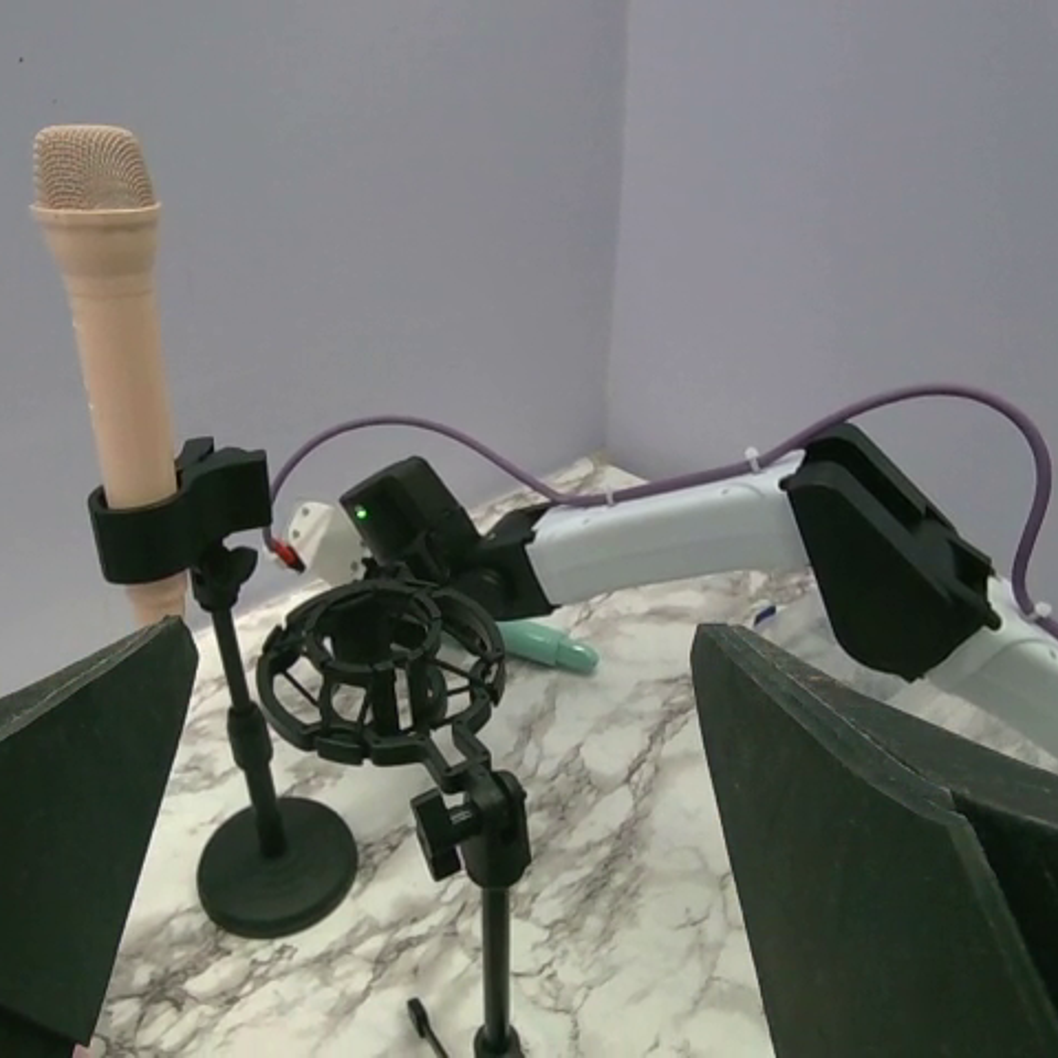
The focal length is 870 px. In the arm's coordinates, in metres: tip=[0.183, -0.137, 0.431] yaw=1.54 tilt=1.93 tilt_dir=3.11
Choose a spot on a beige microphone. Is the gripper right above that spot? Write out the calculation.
Beige microphone: at (98, 210)
Where the gripper would land: below the image
Gap right in the image ~ -0.147 m
Gap up in the image ~ 0.241 m
Image right, in the arm's axes = (cos(yaw), sin(yaw)) = (cos(1.54), sin(1.54)) = (0.031, 1.000)
Image up, in the arm's axes = (-sin(yaw), cos(yaw)) = (-1.000, 0.031)
Move = gap right * image right + gap up * image up = -0.147 * (0.031, 1.000) + 0.241 * (-1.000, 0.031) = (-0.246, -0.140) m
Target = tip + move = (0.183, -0.137) + (-0.246, -0.140) = (-0.063, -0.277) m
Length of the move = sqrt((-0.246)**2 + (-0.140)**2) = 0.283 m
Lined up (within 0.02 m)? 0.283 >= 0.02, so no
